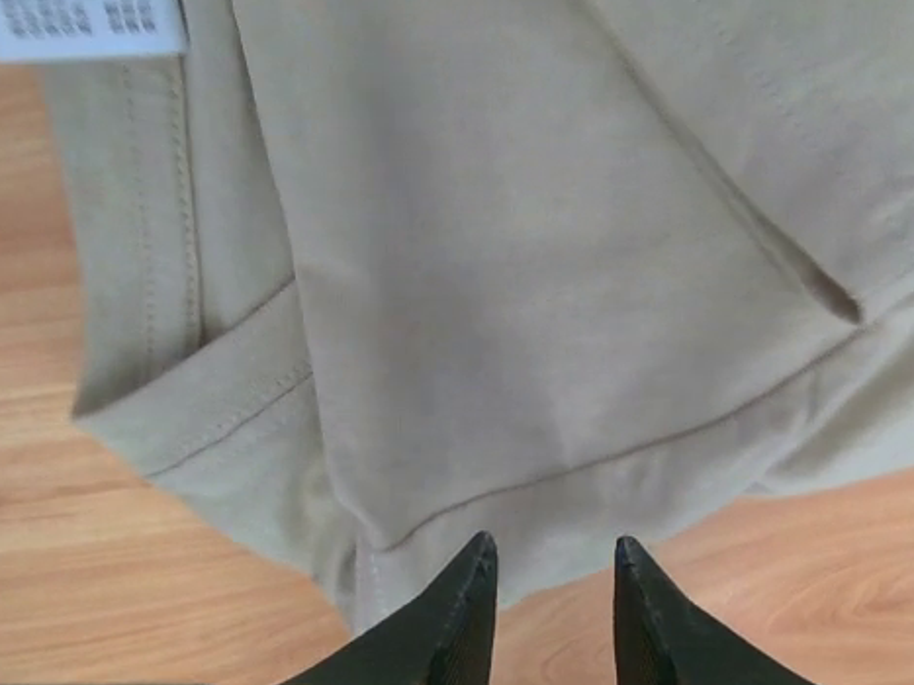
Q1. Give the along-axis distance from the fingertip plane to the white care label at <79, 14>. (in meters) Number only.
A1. 0.053

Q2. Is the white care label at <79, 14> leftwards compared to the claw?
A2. Yes.

